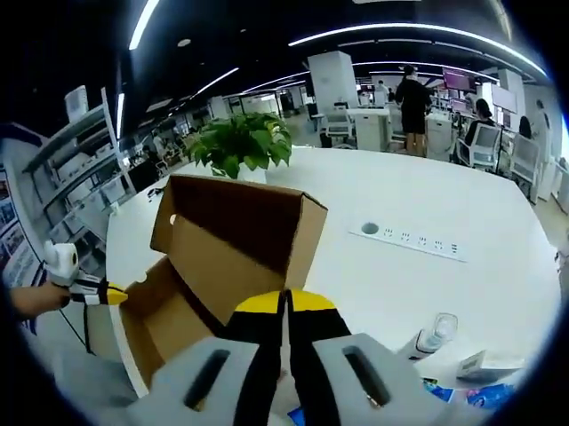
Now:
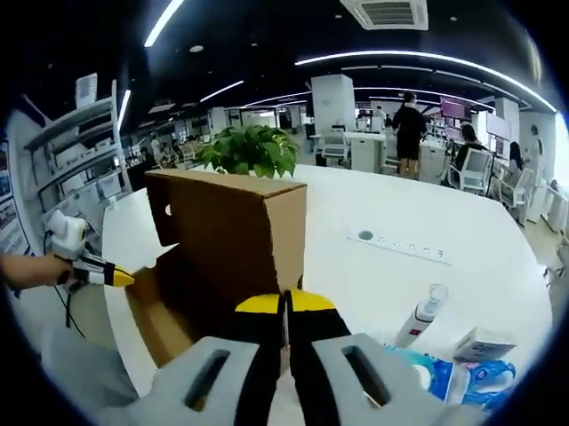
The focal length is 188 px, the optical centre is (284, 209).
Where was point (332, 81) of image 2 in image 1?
[330, 58]
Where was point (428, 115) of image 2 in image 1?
[431, 88]
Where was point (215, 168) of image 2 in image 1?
[205, 164]
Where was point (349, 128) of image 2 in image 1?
[352, 104]
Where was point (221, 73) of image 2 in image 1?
[215, 62]
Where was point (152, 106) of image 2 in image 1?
[149, 105]
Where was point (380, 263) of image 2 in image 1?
[385, 263]
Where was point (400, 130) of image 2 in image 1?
[404, 103]
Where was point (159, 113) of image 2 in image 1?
[157, 110]
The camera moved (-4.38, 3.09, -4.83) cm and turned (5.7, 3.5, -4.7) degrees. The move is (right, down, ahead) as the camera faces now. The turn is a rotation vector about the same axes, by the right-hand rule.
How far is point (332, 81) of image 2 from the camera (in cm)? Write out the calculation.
Same point in image 1: (330, 58)
Lens distortion: too large to triangulate
Depth ≈ 433.3 cm
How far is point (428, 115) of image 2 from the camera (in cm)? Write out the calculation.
Same point in image 1: (431, 88)
Lens distortion: too large to triangulate
Depth ≈ 412.6 cm
